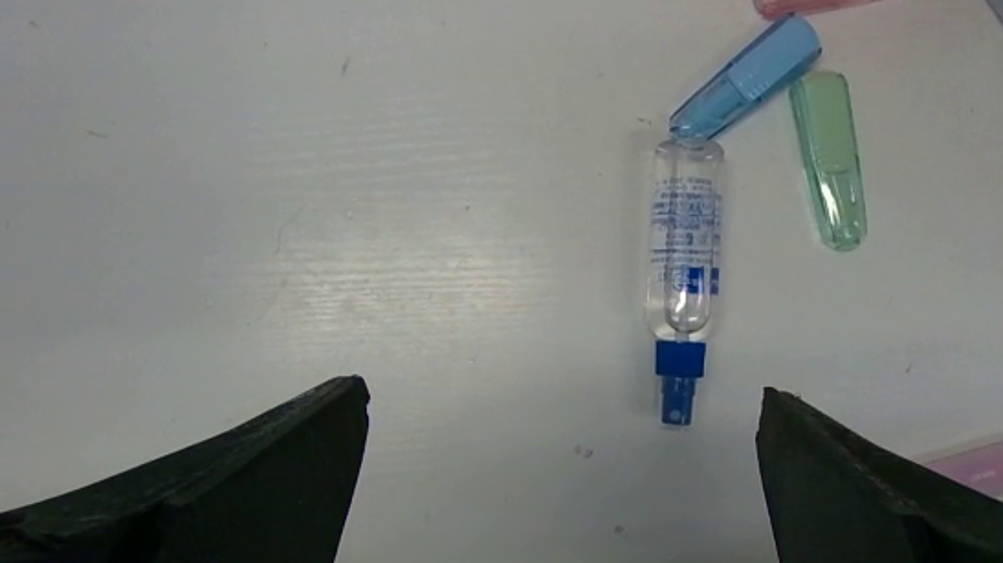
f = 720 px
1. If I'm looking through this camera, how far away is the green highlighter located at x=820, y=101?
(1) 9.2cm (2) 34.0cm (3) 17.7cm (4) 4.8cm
2
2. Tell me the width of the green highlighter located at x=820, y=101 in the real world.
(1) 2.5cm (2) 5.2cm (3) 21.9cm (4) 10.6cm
1
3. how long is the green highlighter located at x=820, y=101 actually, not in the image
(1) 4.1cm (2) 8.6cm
2
